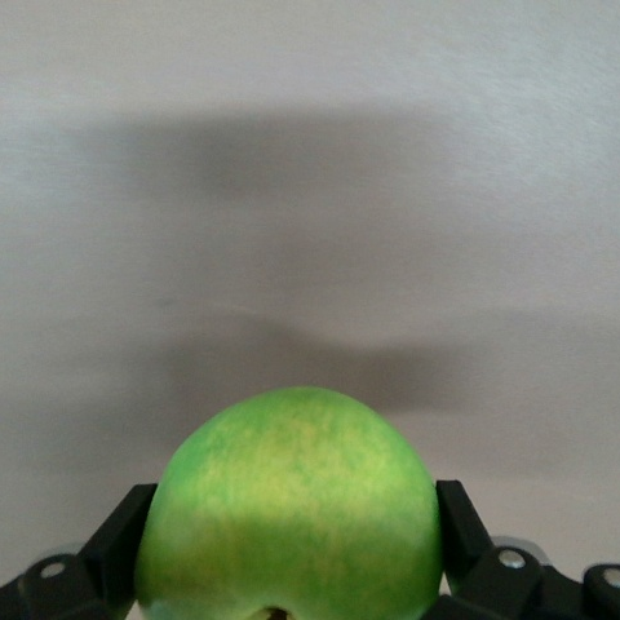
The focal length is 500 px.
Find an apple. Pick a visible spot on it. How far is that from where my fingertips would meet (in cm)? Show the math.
Where the fingertips would meet: pixel (298, 494), depth ≈ 16.4 cm
Apple: pixel (295, 506), depth ≈ 10.9 cm
Forward = object depth − fingertip depth = 10.9 − 16.4 = -5.5 cm
Right of the fingertips ≈ 0.3 cm
Down from the fingertips ≈ -1.7 cm
Straight-line distance = √(forward² + right² + down²) = √((-5.5)² + 0.3² + (-1.7)²) = 5.8 cm
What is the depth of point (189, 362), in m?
0.23
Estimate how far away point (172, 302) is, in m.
0.22
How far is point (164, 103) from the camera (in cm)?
19.6
